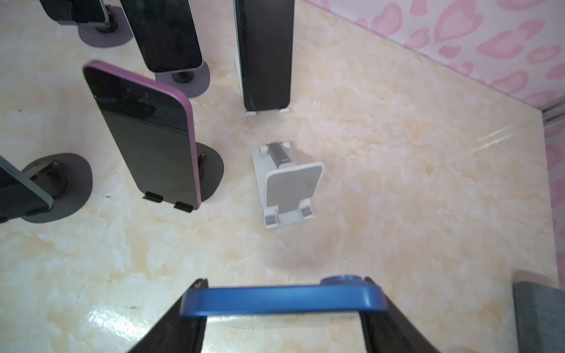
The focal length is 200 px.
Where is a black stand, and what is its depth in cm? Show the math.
Location: (61, 173)
Edges: (57, 154), (57, 219)
Apparent size = 219 − 154 = 65 px
True size ≈ 8.1 cm
Depth = focal length × true size ÷ apparent size = 200 × 8.1 ÷ 65 = 24.9 cm
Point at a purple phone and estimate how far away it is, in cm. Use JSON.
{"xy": [146, 109], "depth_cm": 14.1}
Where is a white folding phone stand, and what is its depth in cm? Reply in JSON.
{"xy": [287, 181], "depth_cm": 21.2}
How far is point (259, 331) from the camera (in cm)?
23.8
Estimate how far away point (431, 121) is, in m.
0.37
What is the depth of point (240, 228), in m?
0.27
